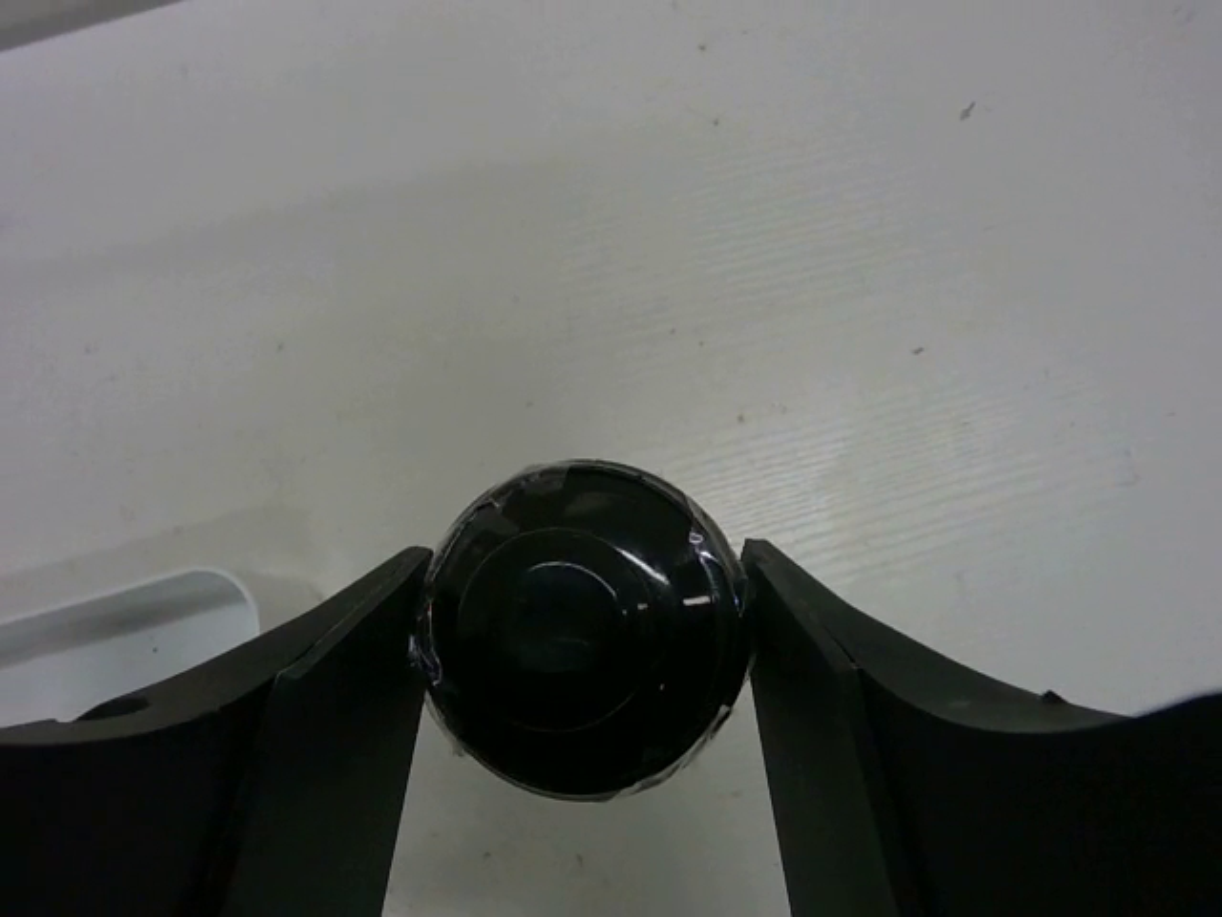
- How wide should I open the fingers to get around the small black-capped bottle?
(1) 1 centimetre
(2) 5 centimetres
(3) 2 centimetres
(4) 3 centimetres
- (2)
